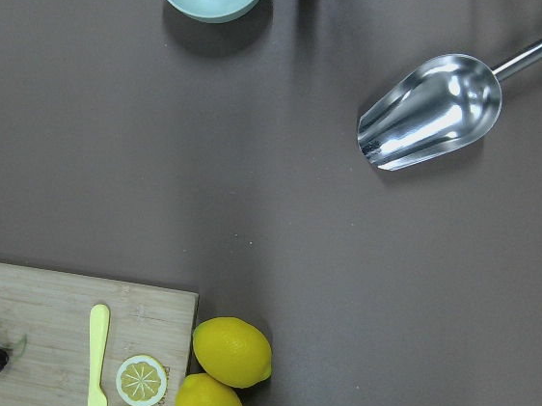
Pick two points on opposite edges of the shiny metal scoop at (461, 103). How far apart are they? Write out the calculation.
Real span ~ 9.5 cm
Endpoints: (443, 55), (474, 139)
Apparent span = sqrt((474 - 443)**2 + (139 - 55)**2) = 90 px
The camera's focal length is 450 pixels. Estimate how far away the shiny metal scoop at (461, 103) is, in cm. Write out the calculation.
Depth = focal length * real span / apparent span = 450 * 9.5 / 90 = 47.5 cm
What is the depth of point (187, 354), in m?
0.51
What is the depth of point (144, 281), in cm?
53.2
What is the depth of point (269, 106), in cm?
52.8
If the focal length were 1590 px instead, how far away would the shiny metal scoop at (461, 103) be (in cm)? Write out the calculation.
Depth = focal length * real span / apparent span = 1590 * 9.5 / 90 = 167.8 cm
